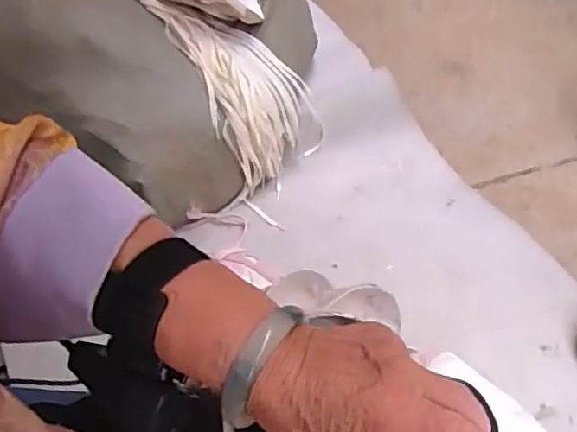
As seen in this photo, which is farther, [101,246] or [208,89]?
[208,89]

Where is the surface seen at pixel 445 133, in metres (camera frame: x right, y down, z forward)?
(0.313, -0.163, 1.137)

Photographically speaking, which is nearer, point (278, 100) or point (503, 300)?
point (503, 300)

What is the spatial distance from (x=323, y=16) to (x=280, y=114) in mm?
512

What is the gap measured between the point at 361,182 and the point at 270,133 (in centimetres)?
17.7

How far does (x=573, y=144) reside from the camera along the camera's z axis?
3.394ft

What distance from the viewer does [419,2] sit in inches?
56.44

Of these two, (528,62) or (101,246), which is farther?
(528,62)

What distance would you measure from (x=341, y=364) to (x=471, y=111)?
979 mm

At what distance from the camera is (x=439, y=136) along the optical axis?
3.730ft

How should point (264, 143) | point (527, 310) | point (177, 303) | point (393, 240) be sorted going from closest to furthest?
point (177, 303)
point (527, 310)
point (393, 240)
point (264, 143)

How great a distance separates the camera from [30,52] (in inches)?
35.63

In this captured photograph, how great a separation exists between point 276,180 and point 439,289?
0.381 metres

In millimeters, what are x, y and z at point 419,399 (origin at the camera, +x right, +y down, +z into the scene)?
(63, 88, 269)

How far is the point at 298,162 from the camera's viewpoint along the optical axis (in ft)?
3.607

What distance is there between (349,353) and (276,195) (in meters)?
0.777

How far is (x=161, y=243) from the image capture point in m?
0.314

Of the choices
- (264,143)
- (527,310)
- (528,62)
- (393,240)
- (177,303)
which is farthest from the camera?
(528,62)

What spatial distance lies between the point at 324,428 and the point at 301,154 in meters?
0.861

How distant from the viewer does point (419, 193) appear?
0.982 m

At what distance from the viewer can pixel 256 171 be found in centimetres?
103.9

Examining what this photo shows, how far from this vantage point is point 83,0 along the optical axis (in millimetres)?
965

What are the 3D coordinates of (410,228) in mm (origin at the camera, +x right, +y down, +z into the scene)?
(199, 21, 926)
